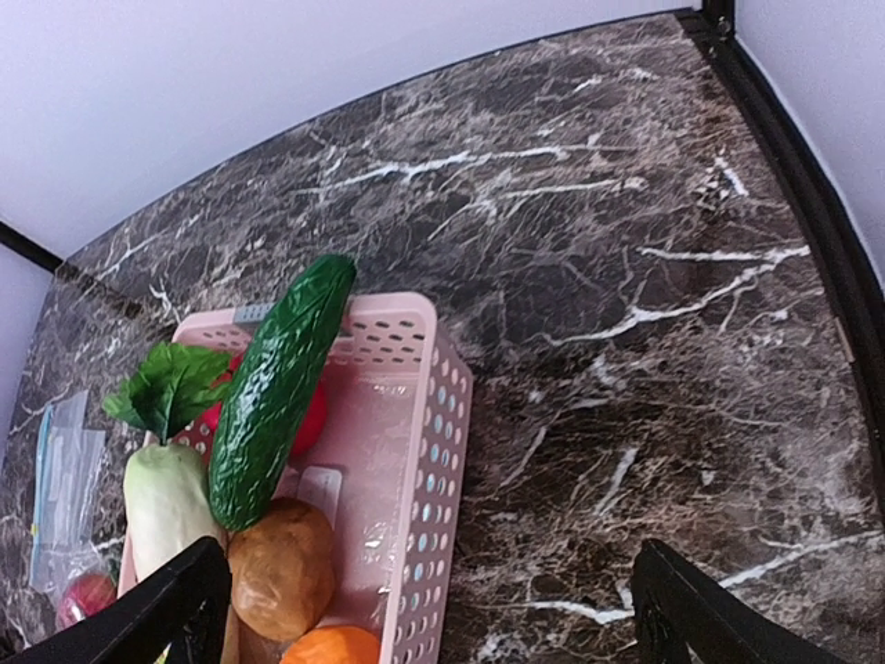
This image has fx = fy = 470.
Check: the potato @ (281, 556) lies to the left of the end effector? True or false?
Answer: true
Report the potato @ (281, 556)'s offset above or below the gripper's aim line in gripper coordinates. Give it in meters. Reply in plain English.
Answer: The up/down move of the end effector in its own frame that lines it up with the potato @ (281, 556) is 0.130 metres down.
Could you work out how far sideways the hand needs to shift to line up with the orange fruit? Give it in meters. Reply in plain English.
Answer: 0.055 metres to the left or so.
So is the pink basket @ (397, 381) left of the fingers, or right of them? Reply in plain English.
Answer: Left for the pink basket.
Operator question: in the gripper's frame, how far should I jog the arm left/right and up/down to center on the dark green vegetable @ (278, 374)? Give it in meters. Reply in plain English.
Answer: Move 0.076 metres to the left and 0.029 metres down.
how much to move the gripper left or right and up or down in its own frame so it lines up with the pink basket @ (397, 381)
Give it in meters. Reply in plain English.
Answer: In the tool frame, pointing the fingers straight at the pink basket @ (397, 381) calls for a shift of 0.022 metres to the left and 0.075 metres down.
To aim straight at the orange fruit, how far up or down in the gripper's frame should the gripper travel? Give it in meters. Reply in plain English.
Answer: 0.152 metres down in the tool frame.
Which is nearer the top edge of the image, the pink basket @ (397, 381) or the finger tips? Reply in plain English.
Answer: The pink basket @ (397, 381) is closer to the top edge than the finger tips.
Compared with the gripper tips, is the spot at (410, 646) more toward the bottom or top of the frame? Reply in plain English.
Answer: The spot at (410, 646) is closer to the bottom edge than the gripper tips.
